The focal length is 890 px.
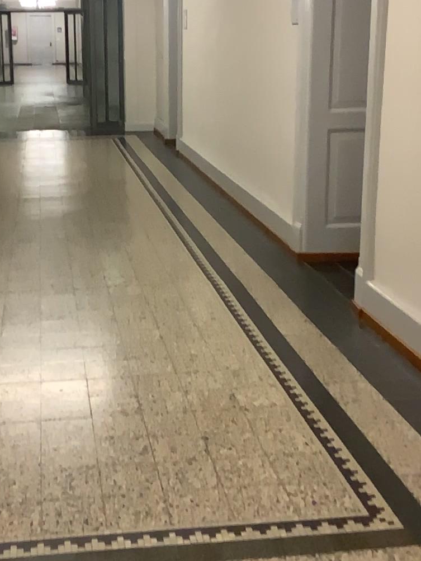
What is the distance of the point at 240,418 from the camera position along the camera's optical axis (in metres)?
3.54

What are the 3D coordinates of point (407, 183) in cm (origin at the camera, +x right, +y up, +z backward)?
(92, 46, -421)

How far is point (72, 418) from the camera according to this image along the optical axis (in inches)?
138

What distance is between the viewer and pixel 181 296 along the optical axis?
16.3 feet

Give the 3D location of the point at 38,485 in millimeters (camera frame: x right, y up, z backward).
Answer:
(-572, -679, -3001)

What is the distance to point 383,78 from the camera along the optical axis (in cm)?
440

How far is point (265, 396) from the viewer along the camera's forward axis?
372 cm

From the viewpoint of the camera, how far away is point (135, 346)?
426 centimetres

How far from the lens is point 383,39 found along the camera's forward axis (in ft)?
14.4

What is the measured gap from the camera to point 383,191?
14.7ft

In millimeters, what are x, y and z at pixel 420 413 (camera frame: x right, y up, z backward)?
(806, -507, -3564)

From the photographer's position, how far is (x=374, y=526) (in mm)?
2815
